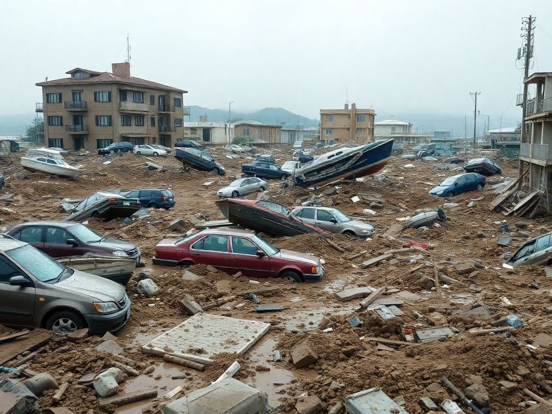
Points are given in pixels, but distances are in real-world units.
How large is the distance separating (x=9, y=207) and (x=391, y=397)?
981 inches

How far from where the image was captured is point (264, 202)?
1703 centimetres

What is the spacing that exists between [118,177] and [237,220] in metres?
24.7

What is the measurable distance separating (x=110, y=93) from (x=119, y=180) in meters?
25.6

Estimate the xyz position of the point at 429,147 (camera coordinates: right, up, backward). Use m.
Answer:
(22.23, 8.55, -72.84)

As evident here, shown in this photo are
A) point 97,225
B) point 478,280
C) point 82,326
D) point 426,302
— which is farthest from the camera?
point 97,225

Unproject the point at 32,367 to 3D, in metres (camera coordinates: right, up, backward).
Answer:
(-3.30, -2.18, -6.83)

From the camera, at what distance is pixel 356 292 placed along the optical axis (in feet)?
36.4

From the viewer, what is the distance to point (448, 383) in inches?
245

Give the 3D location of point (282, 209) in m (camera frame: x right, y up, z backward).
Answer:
(0.22, -0.10, -17.70)

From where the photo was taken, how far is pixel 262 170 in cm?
3875

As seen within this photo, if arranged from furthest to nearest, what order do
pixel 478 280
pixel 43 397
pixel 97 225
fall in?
pixel 97 225, pixel 478 280, pixel 43 397

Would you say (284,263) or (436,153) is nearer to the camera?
(284,263)

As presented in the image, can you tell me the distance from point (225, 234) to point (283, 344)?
502 centimetres

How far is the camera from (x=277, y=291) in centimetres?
1117

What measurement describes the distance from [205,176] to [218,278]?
28.9 m

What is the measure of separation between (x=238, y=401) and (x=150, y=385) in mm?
1944

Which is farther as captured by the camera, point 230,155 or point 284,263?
point 230,155

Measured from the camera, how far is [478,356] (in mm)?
6750

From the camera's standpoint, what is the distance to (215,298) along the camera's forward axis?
10724 mm

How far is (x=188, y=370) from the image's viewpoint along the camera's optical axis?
283 inches

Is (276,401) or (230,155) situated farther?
(230,155)

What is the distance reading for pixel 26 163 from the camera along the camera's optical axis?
3464 centimetres
